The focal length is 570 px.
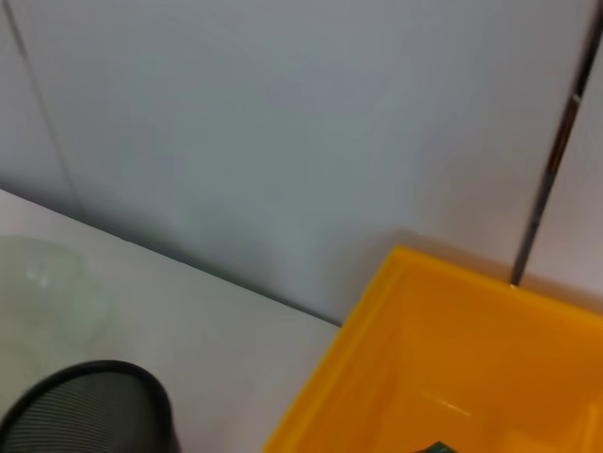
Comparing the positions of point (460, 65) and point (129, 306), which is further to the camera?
point (129, 306)

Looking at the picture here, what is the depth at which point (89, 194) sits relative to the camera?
52.0 centimetres

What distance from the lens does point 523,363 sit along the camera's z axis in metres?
0.340

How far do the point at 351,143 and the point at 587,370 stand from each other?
18.3cm

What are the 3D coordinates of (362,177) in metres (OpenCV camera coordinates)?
(0.033, -0.031, 0.349)

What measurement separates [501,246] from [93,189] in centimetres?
35.5

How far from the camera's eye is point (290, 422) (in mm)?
262

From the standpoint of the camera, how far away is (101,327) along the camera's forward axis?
420 millimetres

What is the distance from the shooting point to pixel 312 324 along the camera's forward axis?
0.435 m

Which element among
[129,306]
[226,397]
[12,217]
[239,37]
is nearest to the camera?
[239,37]

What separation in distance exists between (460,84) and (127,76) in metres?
0.234

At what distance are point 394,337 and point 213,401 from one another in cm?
13.1

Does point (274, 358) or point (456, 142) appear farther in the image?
point (274, 358)

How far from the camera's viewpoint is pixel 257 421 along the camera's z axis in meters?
0.376

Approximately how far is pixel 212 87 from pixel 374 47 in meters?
0.119

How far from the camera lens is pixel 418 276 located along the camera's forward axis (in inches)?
13.58

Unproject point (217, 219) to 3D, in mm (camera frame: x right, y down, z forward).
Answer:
(-71, -7, 444)

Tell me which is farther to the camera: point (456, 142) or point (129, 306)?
point (129, 306)

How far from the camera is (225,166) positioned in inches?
15.90

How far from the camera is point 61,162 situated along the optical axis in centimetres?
51.0

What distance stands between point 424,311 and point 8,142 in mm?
417

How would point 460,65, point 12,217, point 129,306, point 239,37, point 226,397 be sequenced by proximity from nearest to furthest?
point 460,65 → point 239,37 → point 226,397 → point 129,306 → point 12,217

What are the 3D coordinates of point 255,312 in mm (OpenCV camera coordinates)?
(-41, 66, 444)
